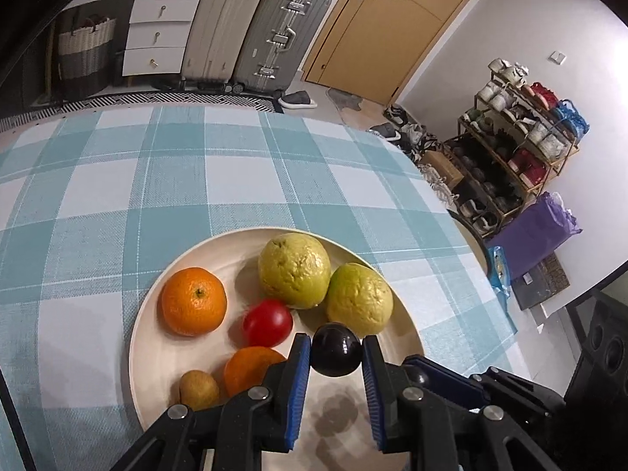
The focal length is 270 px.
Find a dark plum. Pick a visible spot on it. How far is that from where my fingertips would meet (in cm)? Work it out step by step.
Where the fingertips would meet: at (336, 342), depth ≈ 13.1 cm
Dark plum: at (335, 356), depth ≈ 11.6 cm
Ahead = object depth − fingertip depth = 11.6 − 13.1 = -1.5 cm
Right of the fingertips ≈ 0.0 cm
Down from the fingertips ≈ 0.3 cm
Distance = √(ahead² + right² + down²) = √((-1.5)² + 0.0² + 0.3²) = 1.5 cm
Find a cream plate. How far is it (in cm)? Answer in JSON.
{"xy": [143, 331], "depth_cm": 12.1}
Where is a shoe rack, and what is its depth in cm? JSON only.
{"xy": [518, 144], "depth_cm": 120.6}
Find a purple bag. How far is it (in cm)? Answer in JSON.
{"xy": [535, 231], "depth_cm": 113.3}
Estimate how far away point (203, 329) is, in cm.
14.0
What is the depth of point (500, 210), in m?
1.336
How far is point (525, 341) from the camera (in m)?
1.228
